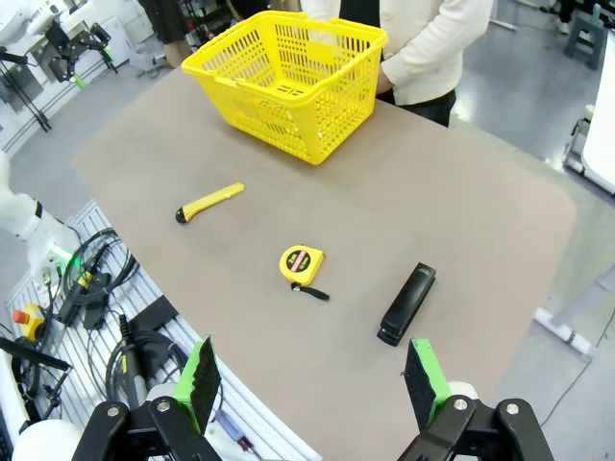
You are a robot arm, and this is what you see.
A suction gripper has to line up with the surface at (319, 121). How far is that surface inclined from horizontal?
80°

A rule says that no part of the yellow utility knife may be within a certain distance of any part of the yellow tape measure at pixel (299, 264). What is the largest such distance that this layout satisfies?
182 mm

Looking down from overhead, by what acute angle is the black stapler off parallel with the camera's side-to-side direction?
54°

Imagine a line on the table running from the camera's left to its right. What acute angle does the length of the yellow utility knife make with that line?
30°

